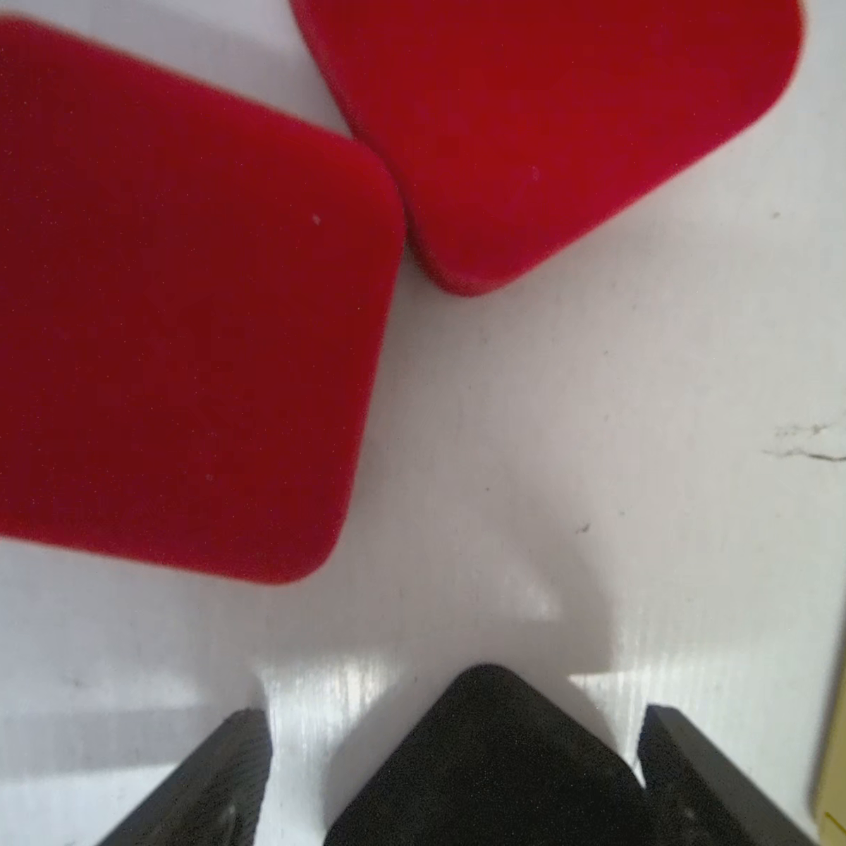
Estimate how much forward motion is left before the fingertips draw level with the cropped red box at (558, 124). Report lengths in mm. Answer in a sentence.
Along where the gripper points, the separation between its tips and the cropped red box at (558, 124) is 17 mm.
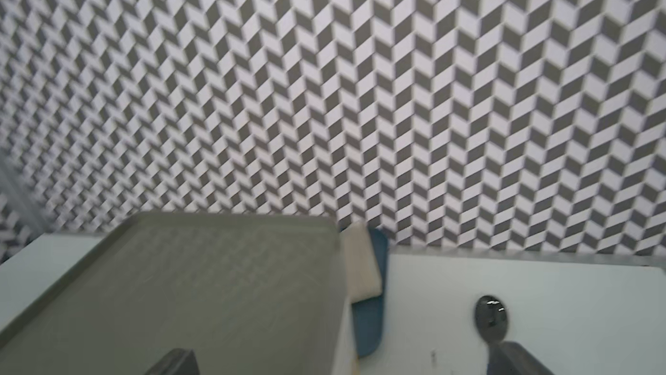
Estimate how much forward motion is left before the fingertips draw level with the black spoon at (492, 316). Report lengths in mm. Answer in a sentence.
Along where the gripper points, the separation between its tips and the black spoon at (492, 316) is 217 mm.
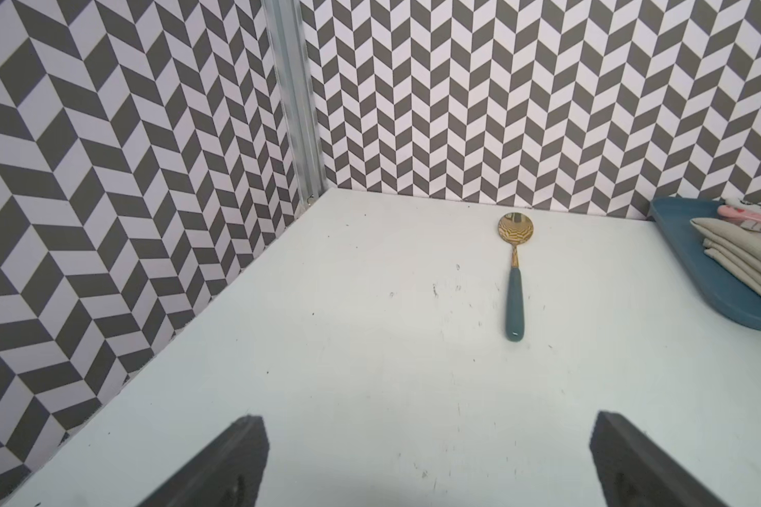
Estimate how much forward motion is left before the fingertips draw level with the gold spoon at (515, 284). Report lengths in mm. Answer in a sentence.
Along where the gripper points, the separation between its tips and the gold spoon at (515, 284) is 201 mm.
